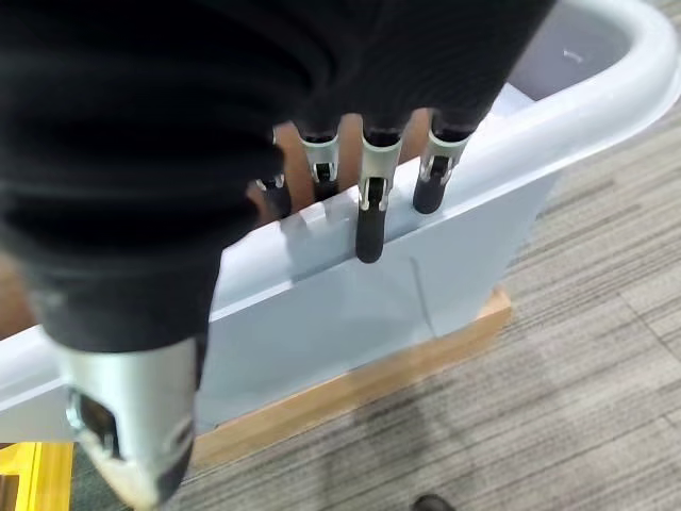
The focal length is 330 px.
Prompt: Is the spot at (529,37) at less than 3 cm from the camera? Answer yes or no.
Response: no

Prompt: Find the real distance, not the image one, between the spot at (529,37) and the spot at (607,293). Give it in centimeters.
Response: 71.2 cm or so.

Prompt: Can you tell how far the spot at (607,293) is from the camera in centimeters?
Response: Around 59.9 cm.

Prompt: Estimate how far from the lens the spot at (129,478) is. Give it in centimeters.
Response: Looks like 8.6 cm.

Prompt: I want to know how far the spot at (632,221) is from the camera. Give it in centimeters.
Response: 65.3 cm or so.

Prompt: What's the depth to the spot at (525,302) in centimeters?
Response: The camera is 61.4 cm from the spot at (525,302).

Prompt: Find the distance between the spot at (525,302) and the spot at (632,221). Give it in centimeters.
Response: Roughly 28.4 cm in a straight line.

Prompt: What is the true 3D distance from the spot at (129,478) to the spot at (288,439) in centimeters?
Response: They're about 54.5 cm apart.

